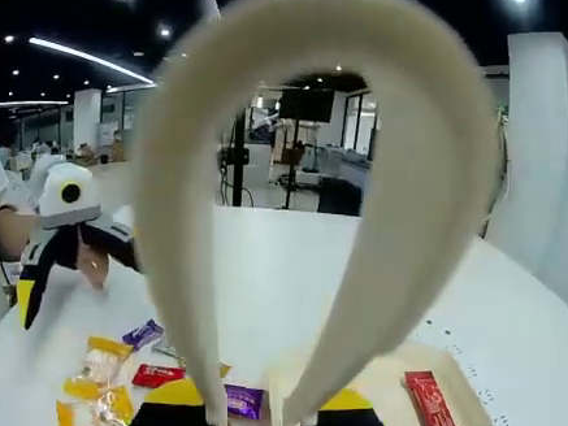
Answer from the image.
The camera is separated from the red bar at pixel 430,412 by 16 centimeters.
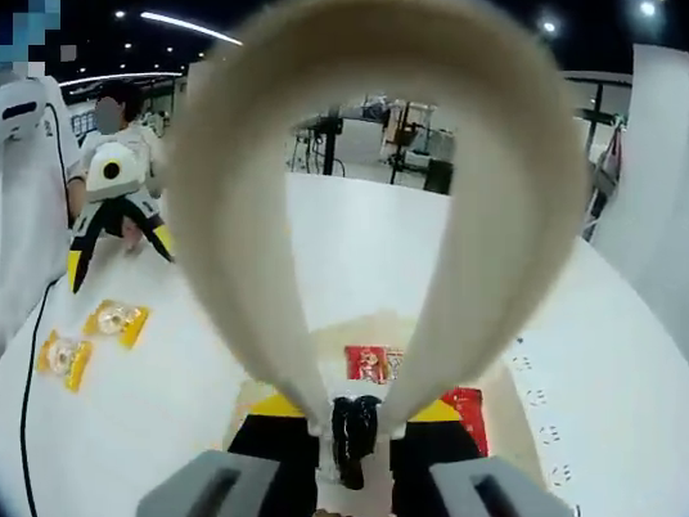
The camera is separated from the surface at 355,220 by 45 centimeters.
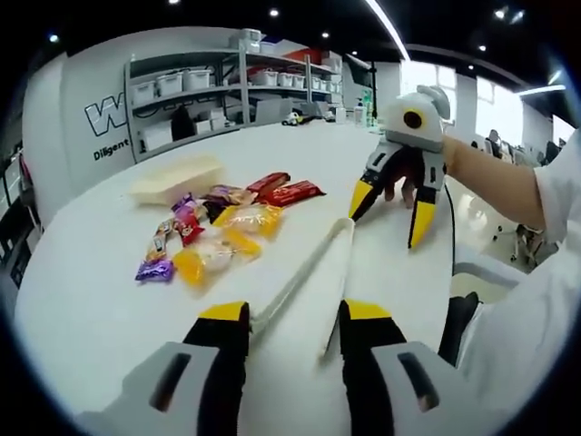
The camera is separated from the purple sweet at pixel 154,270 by 14 centimeters.
